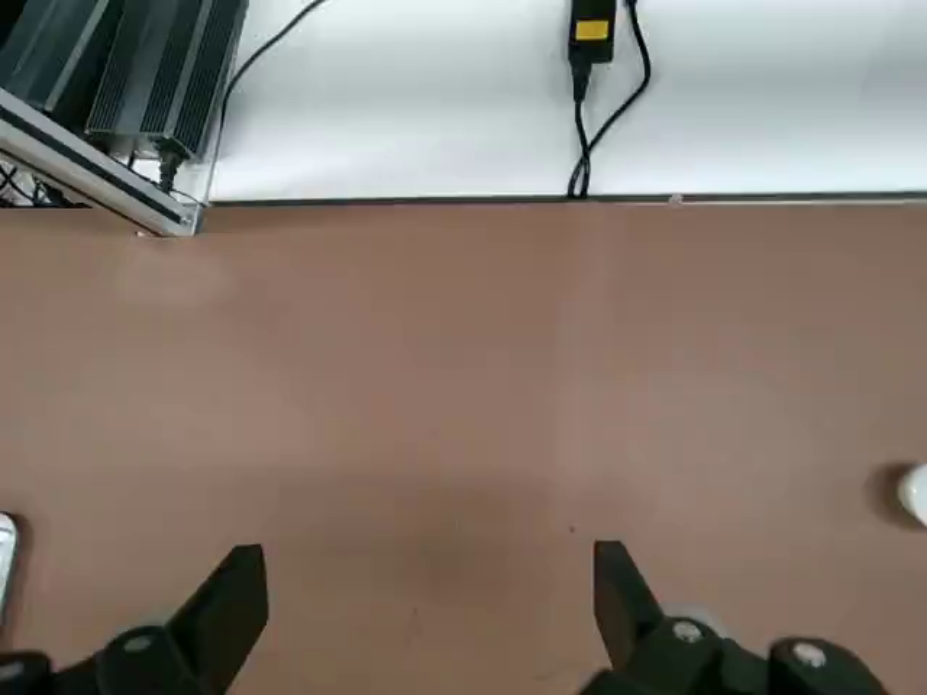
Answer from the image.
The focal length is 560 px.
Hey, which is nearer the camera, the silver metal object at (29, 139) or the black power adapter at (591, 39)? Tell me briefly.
Closer: the silver metal object

